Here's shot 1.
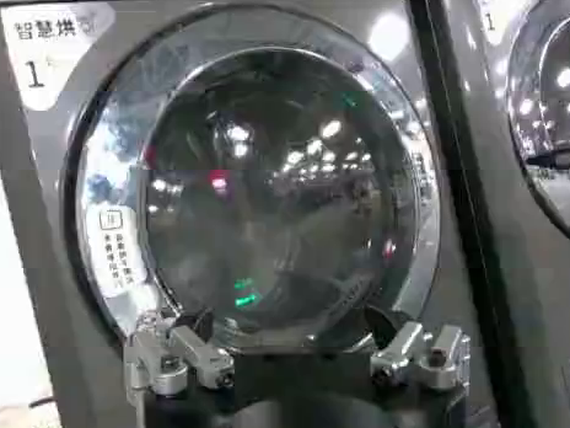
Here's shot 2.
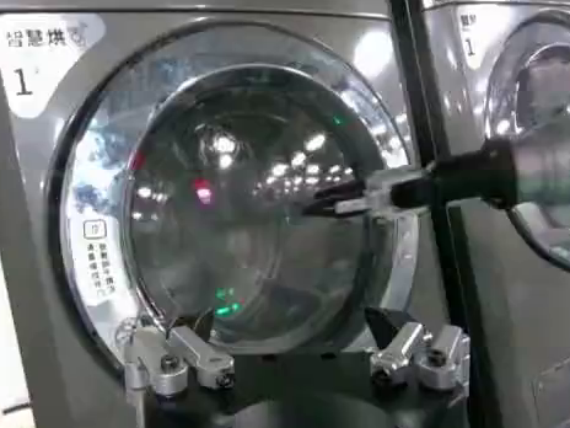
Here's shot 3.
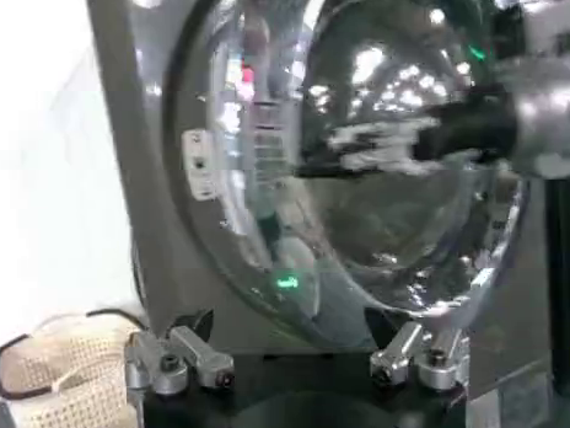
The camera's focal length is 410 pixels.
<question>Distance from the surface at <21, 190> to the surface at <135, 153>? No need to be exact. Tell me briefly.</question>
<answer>The distance is about 31 in.</answer>
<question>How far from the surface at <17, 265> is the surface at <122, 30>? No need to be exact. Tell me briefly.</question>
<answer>Best guess: 34 in.</answer>
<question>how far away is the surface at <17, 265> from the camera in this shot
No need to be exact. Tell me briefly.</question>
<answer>Looks like 41 in.</answer>
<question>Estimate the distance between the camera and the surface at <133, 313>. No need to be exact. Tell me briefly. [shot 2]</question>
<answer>Roughly 21 in from the viewpoint.</answer>
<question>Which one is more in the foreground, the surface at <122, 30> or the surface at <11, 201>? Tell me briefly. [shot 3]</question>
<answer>Closer: the surface at <122, 30></answer>
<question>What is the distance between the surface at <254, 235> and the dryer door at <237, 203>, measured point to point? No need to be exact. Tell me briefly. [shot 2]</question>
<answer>The distance is about 2 in.</answer>
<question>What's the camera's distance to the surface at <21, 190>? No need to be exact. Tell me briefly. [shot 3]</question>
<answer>Around 42 in.</answer>
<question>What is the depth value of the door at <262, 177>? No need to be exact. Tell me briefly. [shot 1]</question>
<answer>25 in from the camera.</answer>
